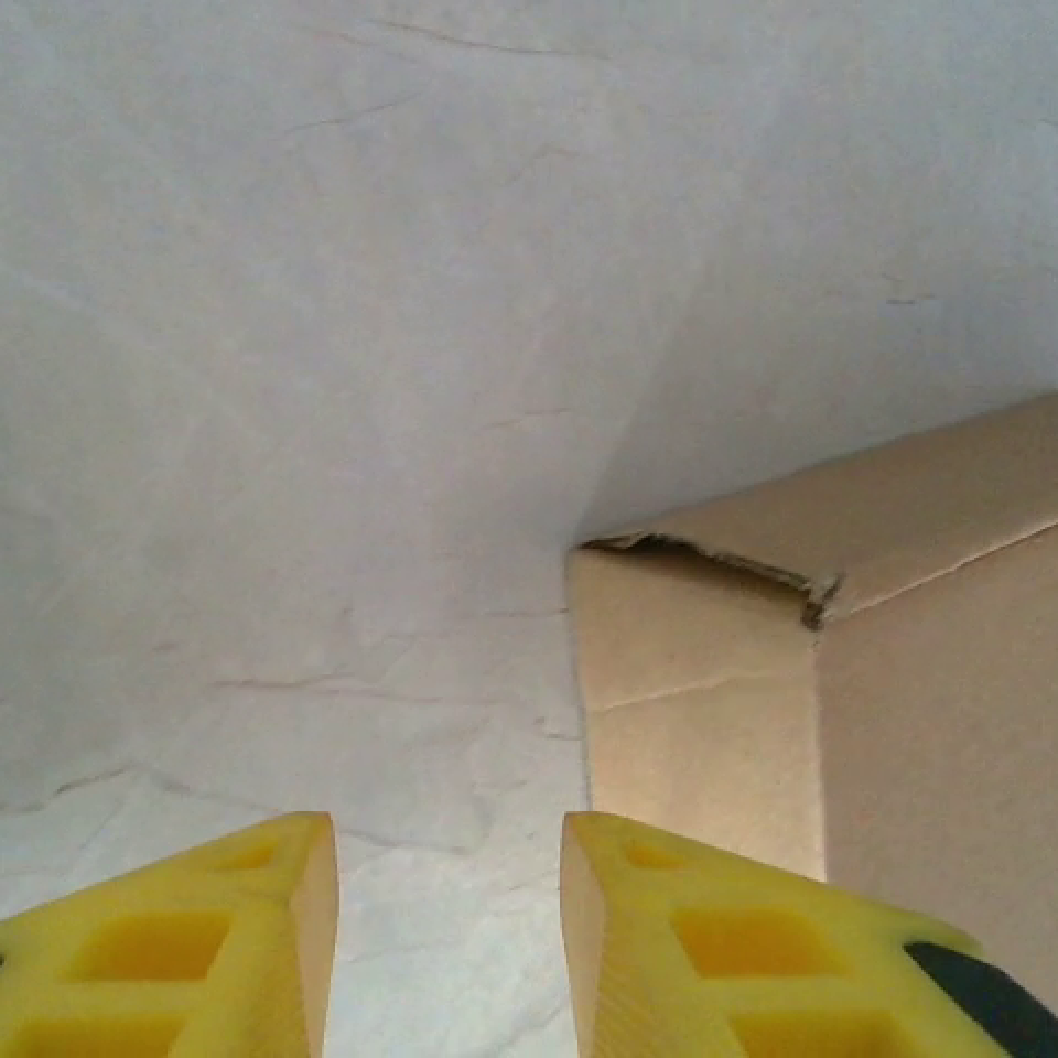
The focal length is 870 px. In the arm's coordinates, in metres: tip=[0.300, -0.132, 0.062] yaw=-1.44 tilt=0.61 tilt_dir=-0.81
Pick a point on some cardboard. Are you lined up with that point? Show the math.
Cardboard: at (873, 666)
Going straight down, the gripper lands at: (301, 735)
Offset right in the picture ≈ 0.059 m
Offset up in the picture ≈ 0.015 m
Picture right, in the arm's axes = (cos(yaw), sin(yaw)) = (cos(-1.44), sin(-1.44)) = (0.130, -0.991)
Picture up, in the arm's axes = (-sin(yaw), cos(yaw)) = (0.991, 0.130)
Move = offset right × picture right + offset up × picture up = 0.059 × (0.130, -0.991) + 0.015 × (0.991, 0.130) = (0.023, -0.057) m
Target = tip + move = (0.300, -0.132) + (0.023, -0.057) = (0.323, -0.189) m
Length of the move = √(0.023² + (-0.057)²) = 0.061 m
Lined up (within 0.02 m)? 0.061 ≥ 0.02, so no
